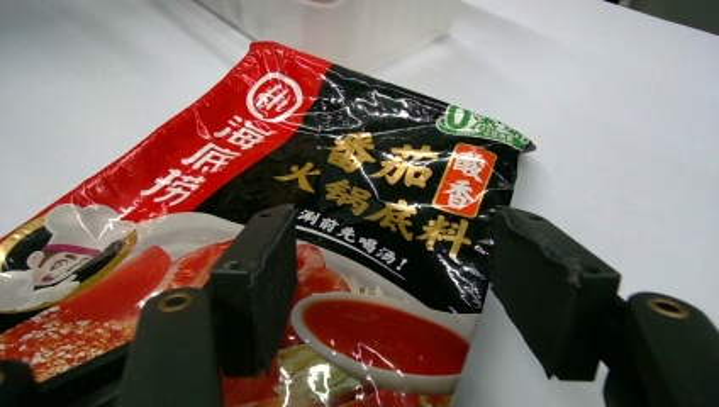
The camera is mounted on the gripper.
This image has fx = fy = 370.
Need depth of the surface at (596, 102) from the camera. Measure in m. 0.229 metres from the camera.
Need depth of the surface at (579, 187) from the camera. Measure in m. 0.182 metres from the camera.
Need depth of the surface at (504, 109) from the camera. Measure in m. 0.219 metres from the camera.
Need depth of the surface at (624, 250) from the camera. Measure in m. 0.159 metres from the camera.
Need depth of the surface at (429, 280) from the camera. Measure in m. 0.116 metres from the camera.
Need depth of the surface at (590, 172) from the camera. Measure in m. 0.189 metres from the camera.
